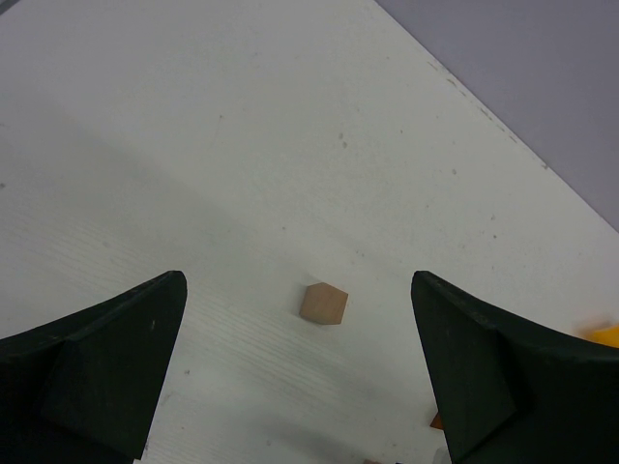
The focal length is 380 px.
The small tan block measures 4.3 cm across.
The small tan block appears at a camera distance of 35.3 cm.
